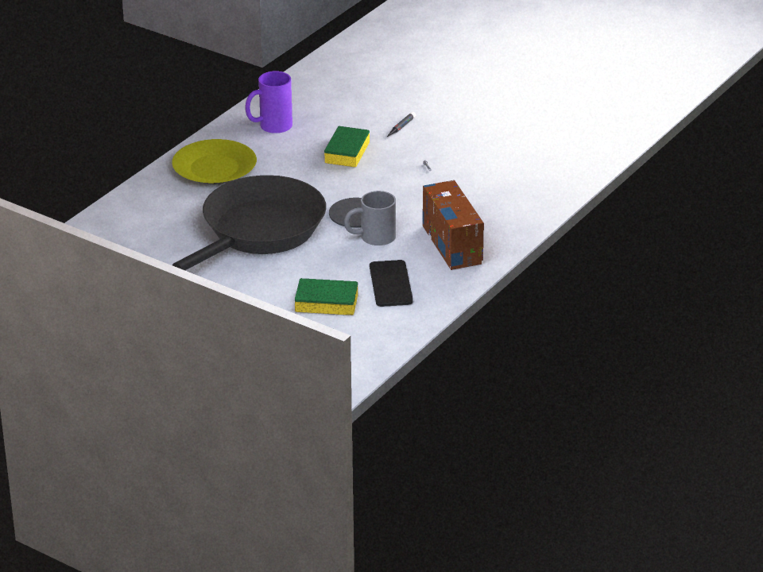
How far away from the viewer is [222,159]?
489.4 centimetres

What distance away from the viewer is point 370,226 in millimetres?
4613

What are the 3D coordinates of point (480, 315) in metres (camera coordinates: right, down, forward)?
(0.230, 0.069, 5.588)

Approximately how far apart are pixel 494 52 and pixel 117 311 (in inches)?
50.18

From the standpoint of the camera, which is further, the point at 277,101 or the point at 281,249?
the point at 277,101

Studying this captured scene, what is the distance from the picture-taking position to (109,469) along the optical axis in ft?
15.199

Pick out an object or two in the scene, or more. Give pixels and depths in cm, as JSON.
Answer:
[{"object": "box", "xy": [453, 225], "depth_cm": 451.9}, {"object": "mug", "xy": [375, 218], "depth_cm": 459.9}]

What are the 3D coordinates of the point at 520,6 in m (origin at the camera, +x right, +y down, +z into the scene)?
(0.315, -0.632, 5.446)

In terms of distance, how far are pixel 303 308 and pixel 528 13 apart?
127.1 cm

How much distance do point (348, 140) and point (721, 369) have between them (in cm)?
108.6

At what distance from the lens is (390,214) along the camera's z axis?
4.606m

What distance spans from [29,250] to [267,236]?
18.83 inches

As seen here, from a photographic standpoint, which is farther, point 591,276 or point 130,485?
point 591,276

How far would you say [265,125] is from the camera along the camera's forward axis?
16.353ft

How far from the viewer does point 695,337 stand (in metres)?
5.513

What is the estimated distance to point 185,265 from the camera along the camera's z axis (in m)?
4.460

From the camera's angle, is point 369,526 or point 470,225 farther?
point 369,526

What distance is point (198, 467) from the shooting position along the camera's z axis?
14.666ft
